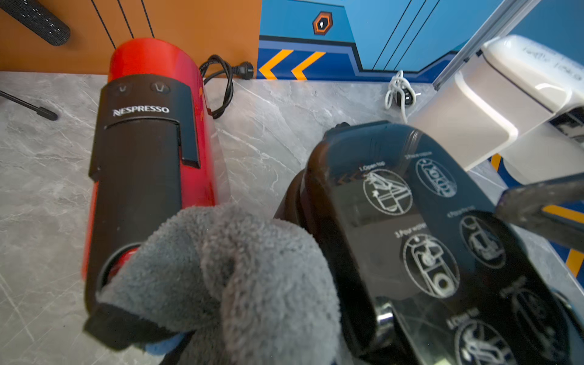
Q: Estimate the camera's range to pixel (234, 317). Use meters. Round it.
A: About 0.05 meters
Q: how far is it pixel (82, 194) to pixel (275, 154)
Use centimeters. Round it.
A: About 30 centimeters
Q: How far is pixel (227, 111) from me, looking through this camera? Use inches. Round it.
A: About 17 inches
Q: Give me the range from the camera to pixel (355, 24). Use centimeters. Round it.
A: About 46 centimeters
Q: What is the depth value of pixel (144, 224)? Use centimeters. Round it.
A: About 10 centimeters
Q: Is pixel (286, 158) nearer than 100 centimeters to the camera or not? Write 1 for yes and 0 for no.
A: 1
